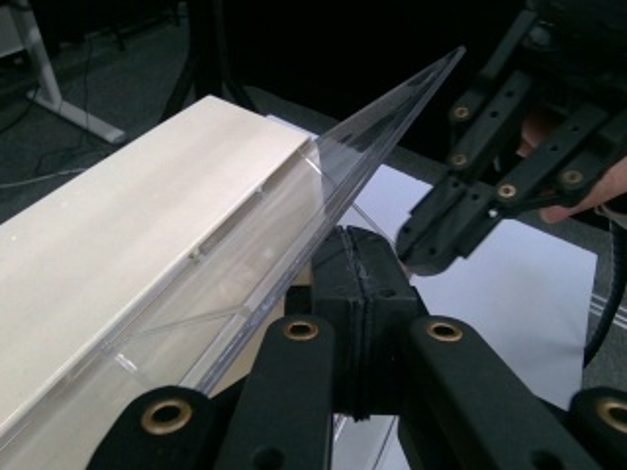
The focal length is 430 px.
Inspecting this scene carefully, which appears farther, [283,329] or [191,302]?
[191,302]

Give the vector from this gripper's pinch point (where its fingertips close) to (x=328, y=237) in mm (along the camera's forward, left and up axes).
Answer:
(12, 4, 7)

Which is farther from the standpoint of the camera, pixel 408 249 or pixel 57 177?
pixel 57 177

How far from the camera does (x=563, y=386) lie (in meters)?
0.42

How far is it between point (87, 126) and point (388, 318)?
73.84 inches

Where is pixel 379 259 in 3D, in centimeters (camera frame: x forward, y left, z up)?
(10.3, -1.6, -0.6)

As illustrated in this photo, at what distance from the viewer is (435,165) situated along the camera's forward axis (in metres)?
1.58

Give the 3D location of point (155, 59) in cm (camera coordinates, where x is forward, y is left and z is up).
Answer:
(215.1, 80.5, 89.6)

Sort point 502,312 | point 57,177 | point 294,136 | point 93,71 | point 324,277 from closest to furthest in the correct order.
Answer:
1. point 324,277
2. point 294,136
3. point 502,312
4. point 57,177
5. point 93,71

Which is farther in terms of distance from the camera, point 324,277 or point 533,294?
point 533,294

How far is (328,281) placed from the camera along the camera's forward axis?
3.59 inches

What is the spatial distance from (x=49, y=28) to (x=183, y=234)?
8.066 ft

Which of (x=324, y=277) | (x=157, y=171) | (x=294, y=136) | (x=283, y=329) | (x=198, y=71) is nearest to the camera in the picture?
(x=283, y=329)

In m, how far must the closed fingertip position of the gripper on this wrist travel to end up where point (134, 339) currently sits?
0.08

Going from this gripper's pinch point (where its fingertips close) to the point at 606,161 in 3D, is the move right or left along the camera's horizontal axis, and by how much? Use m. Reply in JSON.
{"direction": "right", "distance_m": 0.098}

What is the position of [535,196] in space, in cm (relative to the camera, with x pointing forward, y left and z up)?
(16.7, -8.7, 1.5)

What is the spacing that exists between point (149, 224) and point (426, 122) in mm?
1402

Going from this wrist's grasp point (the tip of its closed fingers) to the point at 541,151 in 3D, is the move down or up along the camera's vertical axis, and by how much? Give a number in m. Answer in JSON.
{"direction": "up", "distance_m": 0.040}

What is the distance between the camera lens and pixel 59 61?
2028mm

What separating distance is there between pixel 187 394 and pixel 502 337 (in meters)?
0.46

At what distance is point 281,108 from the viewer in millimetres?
1739

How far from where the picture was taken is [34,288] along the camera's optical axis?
0.14m

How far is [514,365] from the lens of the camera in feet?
1.42

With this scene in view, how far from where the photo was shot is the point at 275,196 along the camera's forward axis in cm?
19.4

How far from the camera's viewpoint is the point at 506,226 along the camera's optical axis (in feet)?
1.87

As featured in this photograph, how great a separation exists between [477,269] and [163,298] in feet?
1.45

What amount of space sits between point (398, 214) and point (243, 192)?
0.41m
